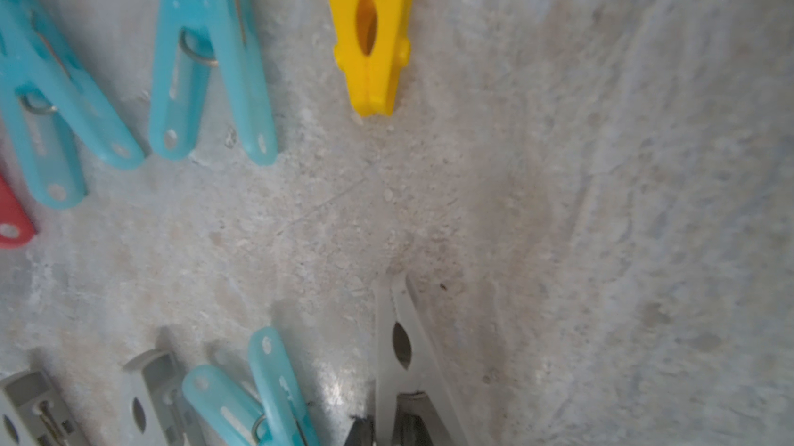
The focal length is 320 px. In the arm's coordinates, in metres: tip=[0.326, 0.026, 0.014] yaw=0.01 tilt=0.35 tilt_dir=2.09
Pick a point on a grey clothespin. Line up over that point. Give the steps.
Grey clothespin: at (403, 341)
Spot straight below the gripper: (389, 429)
Error right in the picture ≈ 0.004 m
Error up in the picture ≈ 0.029 m
Picture right, in the arm's axes = (cos(yaw), sin(yaw)) = (cos(0.01), sin(0.01)) = (1.000, 0.010)
Picture up, in the arm's axes = (-sin(yaw), cos(yaw)) = (-0.010, 1.000)
Move = error right · picture right + error up · picture up = 0.004 · (1.000, 0.010) + 0.029 · (-0.010, 1.000) = (0.004, 0.029) m
Target = tip + move = (0.326, 0.026) + (0.004, 0.029) = (0.330, 0.055) m
Distance to move = √(0.004² + 0.029²) = 0.029 m
Lined up already (within 0.02 m)? 0.029 ≥ 0.02, so no
